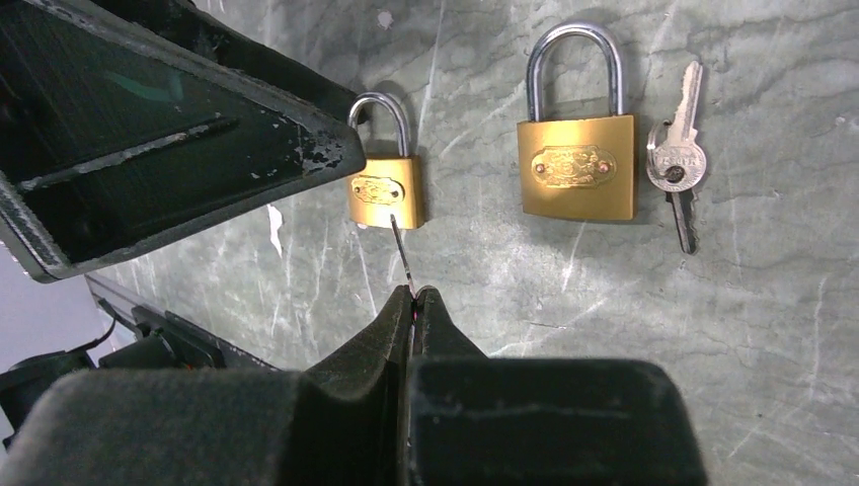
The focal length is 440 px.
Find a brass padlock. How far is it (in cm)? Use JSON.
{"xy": [576, 152], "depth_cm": 13.3}
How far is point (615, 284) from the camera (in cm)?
15.2
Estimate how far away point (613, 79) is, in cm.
12.4
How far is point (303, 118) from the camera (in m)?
0.12
